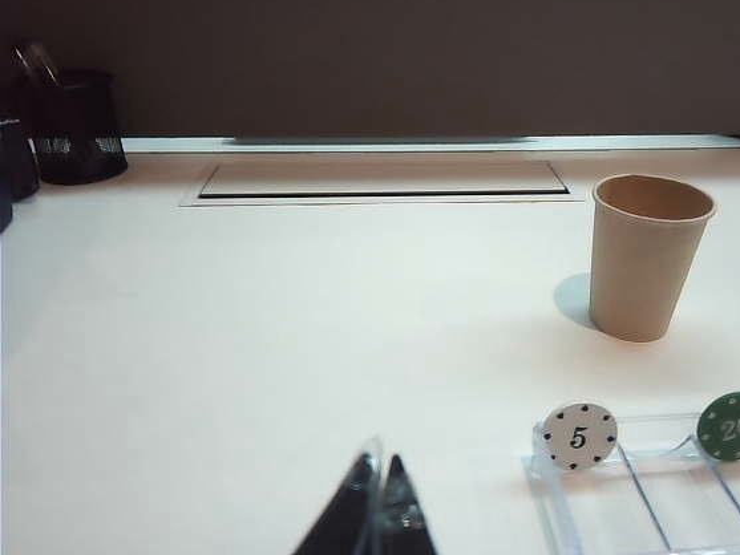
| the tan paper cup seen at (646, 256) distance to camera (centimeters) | 36.2 |
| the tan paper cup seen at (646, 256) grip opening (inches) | 2.4 |
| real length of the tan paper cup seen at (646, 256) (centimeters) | 11.1 |
